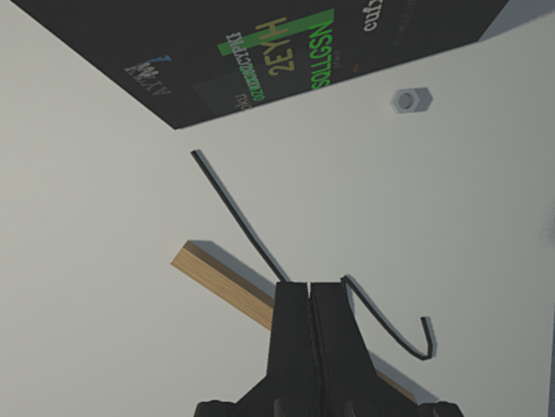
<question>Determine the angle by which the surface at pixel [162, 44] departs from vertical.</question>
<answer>Approx. 23 degrees</answer>
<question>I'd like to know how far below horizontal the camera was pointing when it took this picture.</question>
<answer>Approx. 74 degrees</answer>
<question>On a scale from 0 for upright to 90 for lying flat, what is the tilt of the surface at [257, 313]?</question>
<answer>Approx. 90 degrees</answer>
